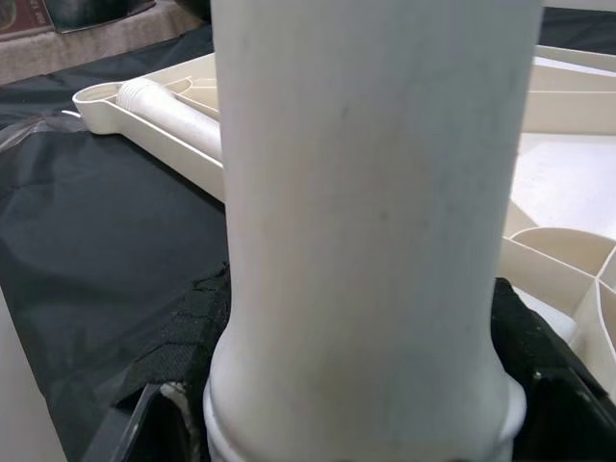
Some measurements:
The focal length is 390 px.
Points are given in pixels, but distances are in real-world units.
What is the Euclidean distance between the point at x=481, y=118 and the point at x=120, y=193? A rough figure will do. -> 32 centimeters
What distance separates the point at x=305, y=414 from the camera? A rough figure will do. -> 6 centimeters
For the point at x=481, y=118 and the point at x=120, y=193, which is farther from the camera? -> the point at x=120, y=193
